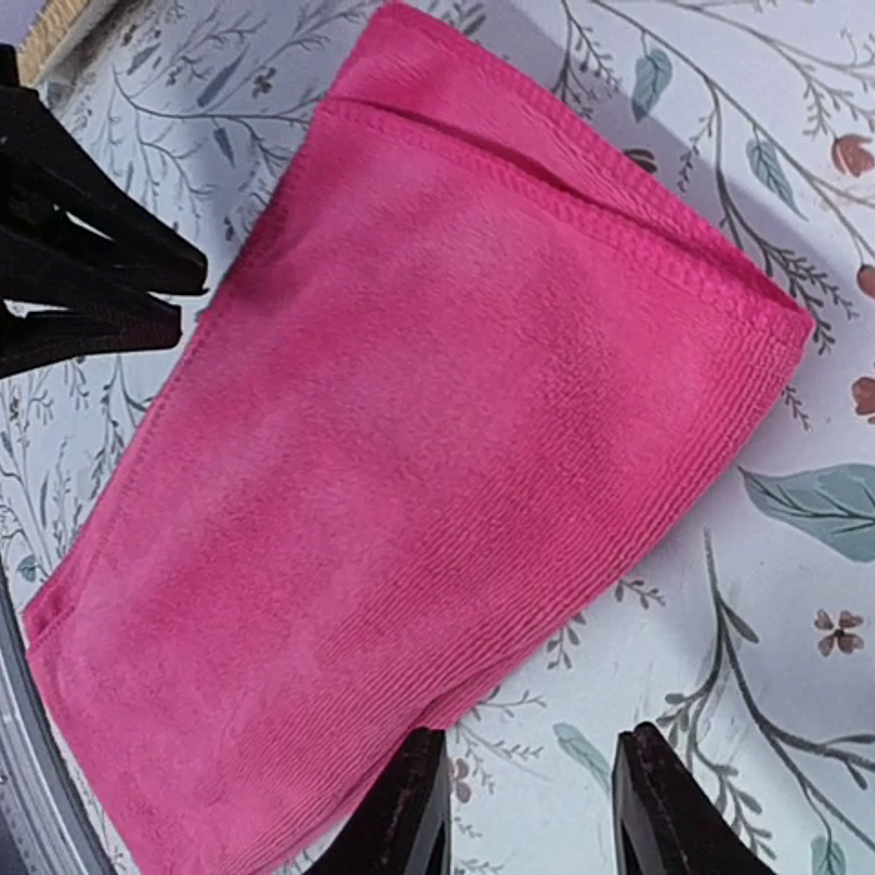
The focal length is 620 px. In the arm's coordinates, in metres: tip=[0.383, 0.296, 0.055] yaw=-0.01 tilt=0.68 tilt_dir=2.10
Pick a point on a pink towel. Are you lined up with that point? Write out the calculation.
Pink towel: pixel (476, 360)
Where the gripper would land if lowered straight down: (601, 686)
Error right in the image ≈ -0.022 m
Error up in the image ≈ 0.074 m
Image right, in the arm's axes = (cos(yaw), sin(yaw)) = (cos(-0.01), sin(-0.01)) = (1.000, -0.010)
Image up, in the arm's axes = (-sin(yaw), cos(yaw)) = (0.010, 1.000)
Move = error right × image right + error up × image up = -0.022 × (1.000, -0.010) + 0.074 × (0.010, 1.000) = (-0.021, 0.074) m
Goal = tip + move = (0.383, 0.296) + (-0.021, 0.074) = (0.362, 0.370) m
Length of the move = √((-0.021)² + 0.074²) = 0.077 m
Lined up (within 0.02 m)? 0.077 ≥ 0.02, so no
